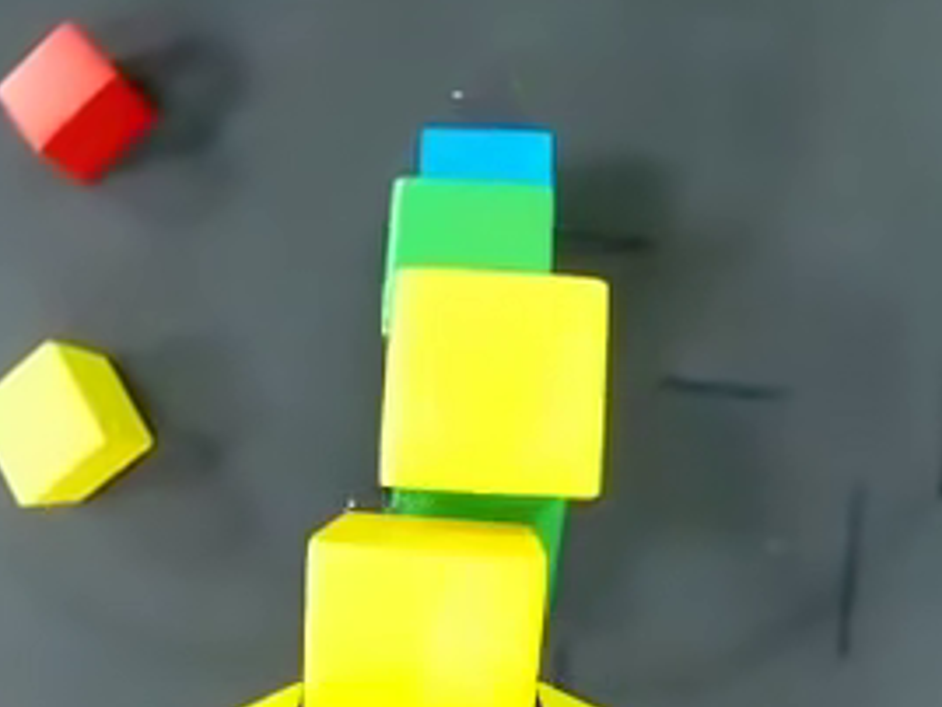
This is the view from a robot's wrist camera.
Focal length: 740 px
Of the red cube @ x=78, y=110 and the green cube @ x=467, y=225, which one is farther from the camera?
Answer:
The red cube.
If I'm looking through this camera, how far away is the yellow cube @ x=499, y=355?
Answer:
Roughly 3.9 inches.
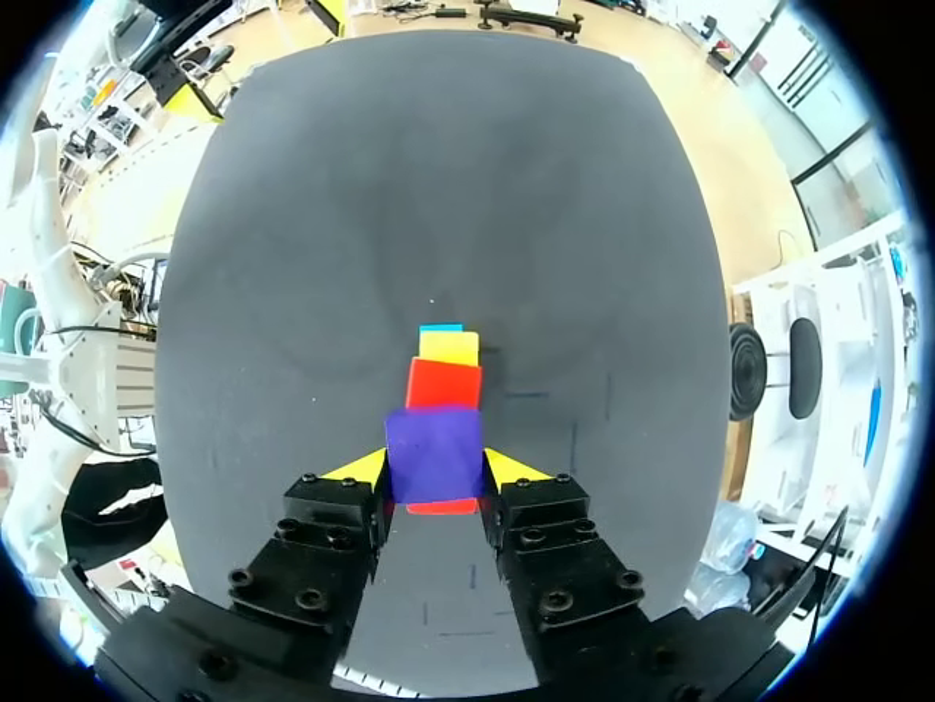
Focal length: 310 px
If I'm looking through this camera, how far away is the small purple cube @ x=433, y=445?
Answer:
Roughly 4.0 inches.
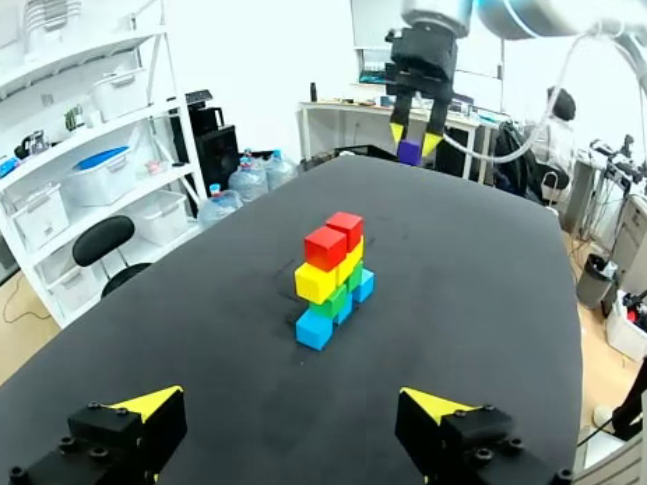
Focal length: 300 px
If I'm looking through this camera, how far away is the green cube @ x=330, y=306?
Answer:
Roughly 12.1 inches.
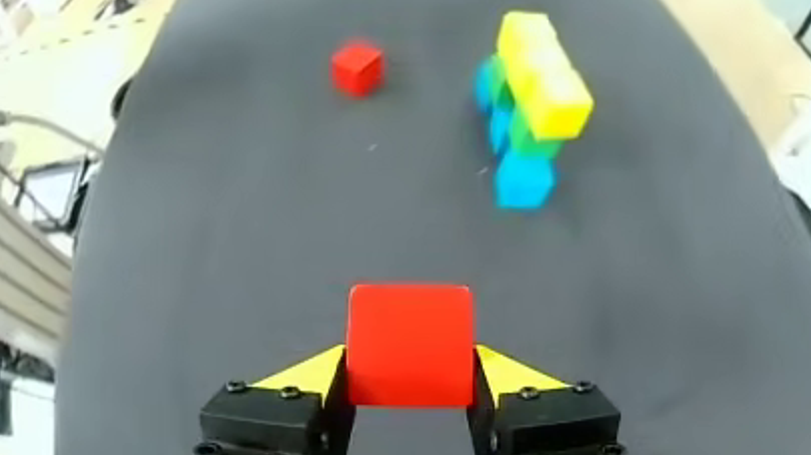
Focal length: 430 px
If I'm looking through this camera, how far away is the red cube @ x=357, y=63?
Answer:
Roughly 13.0 inches.
